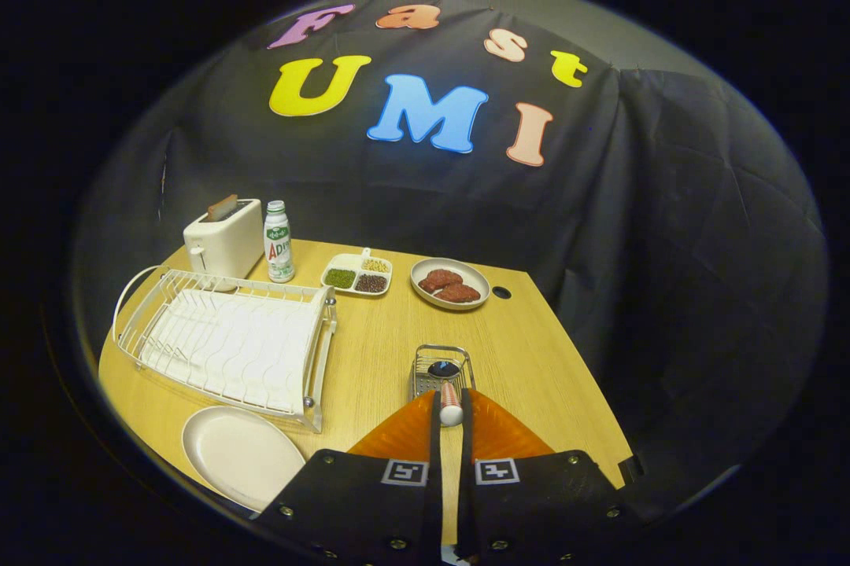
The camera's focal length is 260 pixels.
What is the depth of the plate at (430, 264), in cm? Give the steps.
True size ~ 20.4 cm
Edge pixels: (410, 271), (487, 296)
Size in the image = sqrt((487 - 410)**2 + (296 - 271)**2) = 81 px
Distance = focal length * true size / size in the image = 260 * 20.4 / 81 = 65.5 cm
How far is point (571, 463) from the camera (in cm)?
6.1
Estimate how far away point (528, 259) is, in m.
1.04
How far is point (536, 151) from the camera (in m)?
0.80
